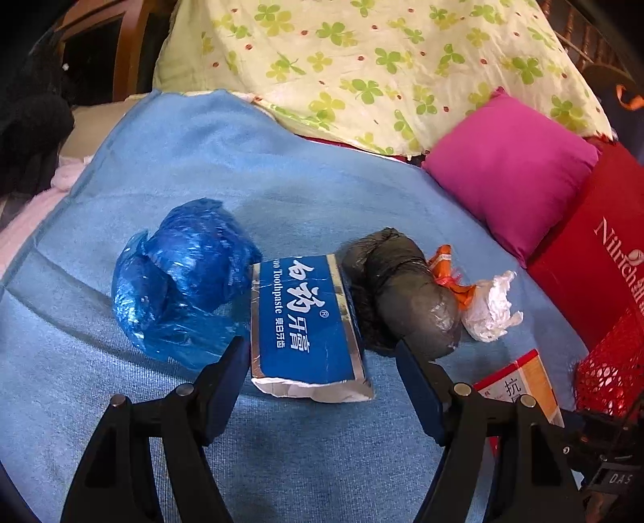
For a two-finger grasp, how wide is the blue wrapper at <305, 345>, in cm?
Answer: 5.6 cm
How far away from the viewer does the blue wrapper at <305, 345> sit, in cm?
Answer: 11.9 cm
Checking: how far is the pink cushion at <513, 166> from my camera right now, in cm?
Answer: 31.8 cm
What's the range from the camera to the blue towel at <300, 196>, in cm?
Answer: 27.9 cm
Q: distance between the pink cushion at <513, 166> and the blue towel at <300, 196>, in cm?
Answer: 39.7 cm
